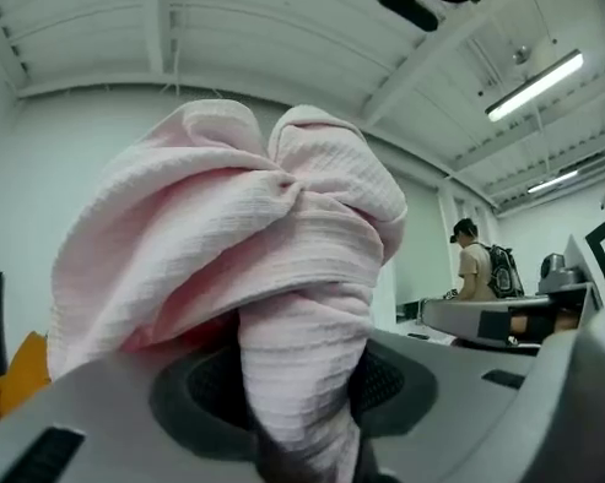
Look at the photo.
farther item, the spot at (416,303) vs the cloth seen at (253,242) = spot at (416,303)
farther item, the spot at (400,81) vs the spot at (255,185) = spot at (400,81)
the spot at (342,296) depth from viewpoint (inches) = 3
